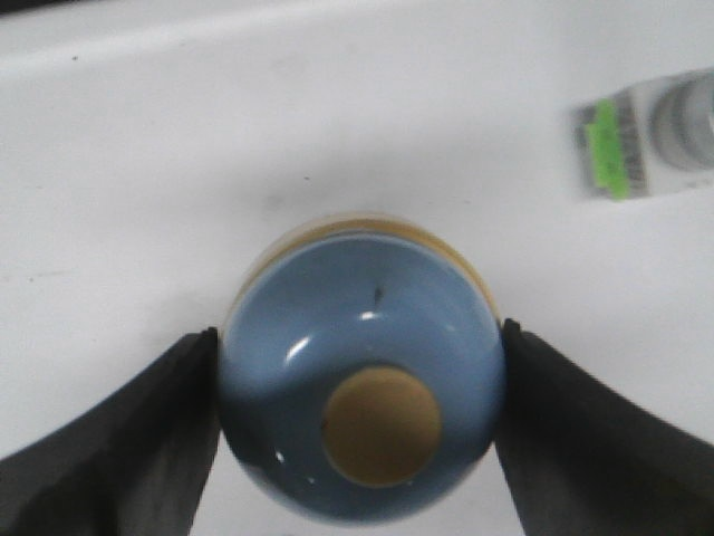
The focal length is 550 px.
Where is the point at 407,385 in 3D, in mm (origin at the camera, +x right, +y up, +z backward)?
(8, -23, -87)

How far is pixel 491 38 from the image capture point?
0.216 meters

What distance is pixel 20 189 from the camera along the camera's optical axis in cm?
19.7

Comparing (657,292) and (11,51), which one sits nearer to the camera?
(11,51)

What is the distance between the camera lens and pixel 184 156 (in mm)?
203

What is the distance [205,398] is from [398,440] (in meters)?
0.040

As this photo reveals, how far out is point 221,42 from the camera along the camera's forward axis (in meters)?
0.206

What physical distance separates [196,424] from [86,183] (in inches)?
5.18

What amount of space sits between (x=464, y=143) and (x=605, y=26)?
0.073 metres

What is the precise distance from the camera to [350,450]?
0.289 ft

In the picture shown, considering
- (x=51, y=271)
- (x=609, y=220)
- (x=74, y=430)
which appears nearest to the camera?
(x=74, y=430)

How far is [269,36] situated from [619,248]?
0.160 meters

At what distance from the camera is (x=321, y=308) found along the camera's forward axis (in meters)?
0.090

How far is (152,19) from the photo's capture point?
20.3cm

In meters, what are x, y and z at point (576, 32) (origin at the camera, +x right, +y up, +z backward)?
(0.086, 0.083, -0.218)

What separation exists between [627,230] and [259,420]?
18.1cm

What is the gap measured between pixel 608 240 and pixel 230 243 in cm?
14.8

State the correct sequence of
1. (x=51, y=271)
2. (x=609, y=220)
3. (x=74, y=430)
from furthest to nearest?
(x=609, y=220) > (x=51, y=271) > (x=74, y=430)

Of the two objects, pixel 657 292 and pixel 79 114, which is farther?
pixel 657 292

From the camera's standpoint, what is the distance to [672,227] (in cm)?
22.1

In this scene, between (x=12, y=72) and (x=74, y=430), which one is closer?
(x=74, y=430)

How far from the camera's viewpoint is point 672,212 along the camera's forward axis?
221 millimetres

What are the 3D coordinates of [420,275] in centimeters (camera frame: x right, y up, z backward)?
(1.1, -0.6, -9.5)
